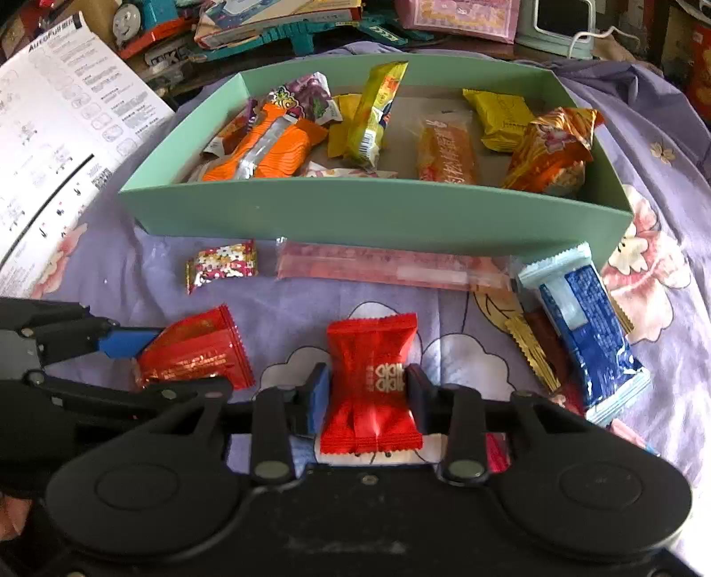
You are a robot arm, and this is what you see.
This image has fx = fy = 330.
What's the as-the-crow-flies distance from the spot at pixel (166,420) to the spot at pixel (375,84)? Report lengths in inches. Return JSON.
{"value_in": 10.8}
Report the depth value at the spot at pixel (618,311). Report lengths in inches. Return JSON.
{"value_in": 6.4}
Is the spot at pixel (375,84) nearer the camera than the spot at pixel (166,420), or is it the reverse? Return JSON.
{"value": "spot at pixel (166,420)"}
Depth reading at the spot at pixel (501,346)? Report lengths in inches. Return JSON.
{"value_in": 6.8}
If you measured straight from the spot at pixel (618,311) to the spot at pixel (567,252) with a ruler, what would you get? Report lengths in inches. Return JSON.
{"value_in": 2.1}
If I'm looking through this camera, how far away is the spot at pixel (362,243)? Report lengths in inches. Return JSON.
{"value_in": 8.6}
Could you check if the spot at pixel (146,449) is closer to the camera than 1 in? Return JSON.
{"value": false}
